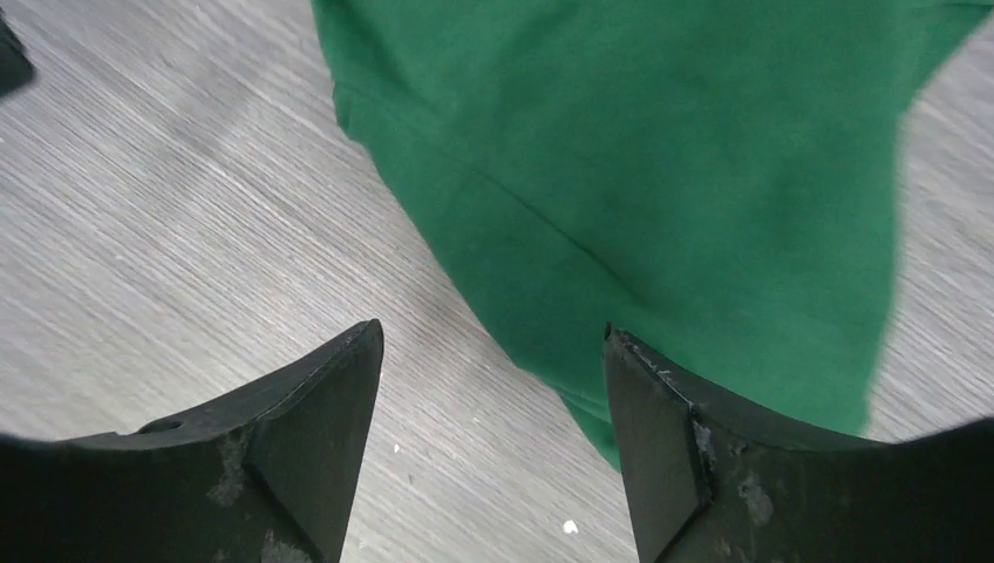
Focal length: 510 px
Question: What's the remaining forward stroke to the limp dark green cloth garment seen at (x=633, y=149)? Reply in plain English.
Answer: About 4.9cm, forward only.

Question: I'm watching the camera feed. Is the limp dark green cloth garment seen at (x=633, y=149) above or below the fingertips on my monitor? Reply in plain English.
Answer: The limp dark green cloth garment seen at (x=633, y=149) appears above the fingertips in the frame.

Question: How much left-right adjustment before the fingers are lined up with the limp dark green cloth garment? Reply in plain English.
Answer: 4.4cm right, roughly.

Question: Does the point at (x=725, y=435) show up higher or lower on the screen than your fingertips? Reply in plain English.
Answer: In the 2D image, the point at (x=725, y=435) appears lower than the fingertips.

